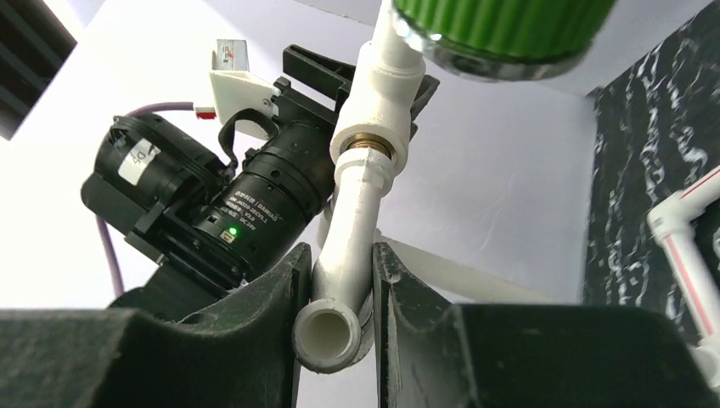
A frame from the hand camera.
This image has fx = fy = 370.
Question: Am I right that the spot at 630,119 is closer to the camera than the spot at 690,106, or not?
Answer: no

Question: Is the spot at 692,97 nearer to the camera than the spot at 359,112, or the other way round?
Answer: spot at 359,112

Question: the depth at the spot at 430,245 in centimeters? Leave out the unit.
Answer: 62.2

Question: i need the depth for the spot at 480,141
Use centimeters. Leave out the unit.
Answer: 69.1

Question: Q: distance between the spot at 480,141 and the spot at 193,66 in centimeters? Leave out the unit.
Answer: 55.6

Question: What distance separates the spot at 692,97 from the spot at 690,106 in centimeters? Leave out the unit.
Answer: 1.4

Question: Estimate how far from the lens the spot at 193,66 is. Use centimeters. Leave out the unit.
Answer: 68.5

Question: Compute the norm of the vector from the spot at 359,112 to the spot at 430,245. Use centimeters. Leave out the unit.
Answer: 47.8

